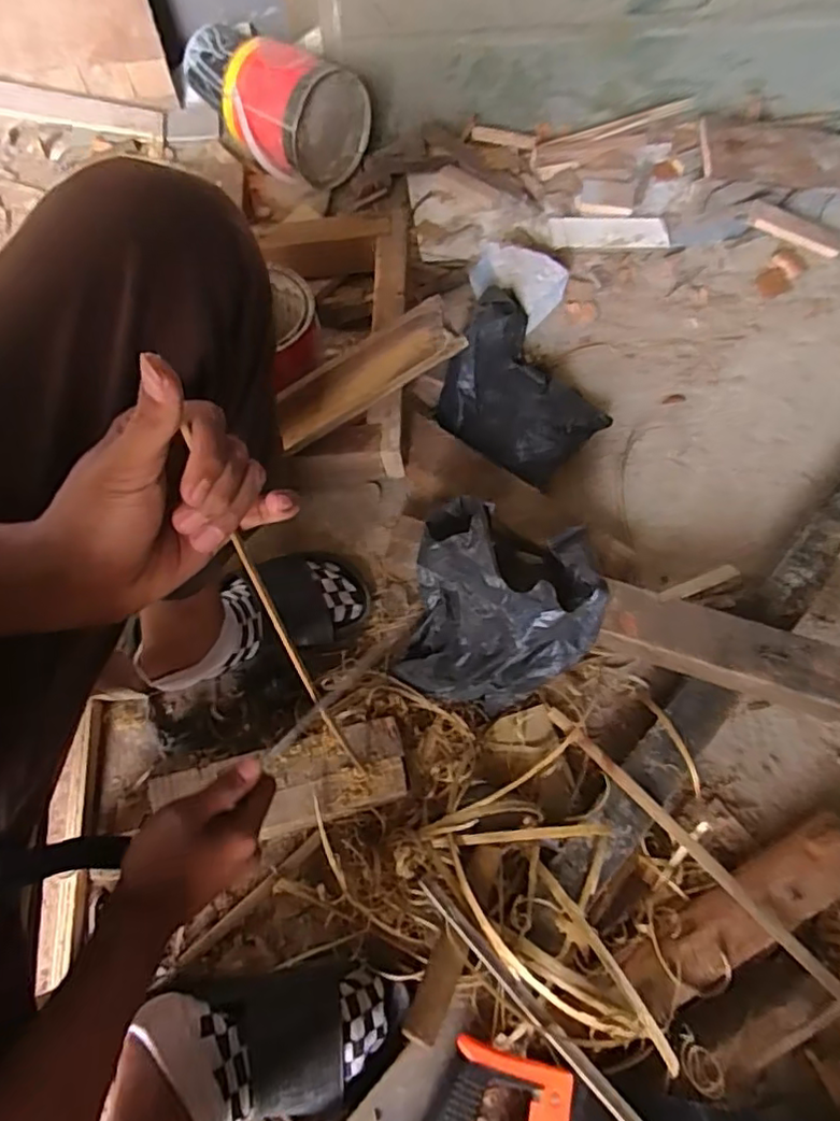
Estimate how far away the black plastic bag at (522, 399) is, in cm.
83.4
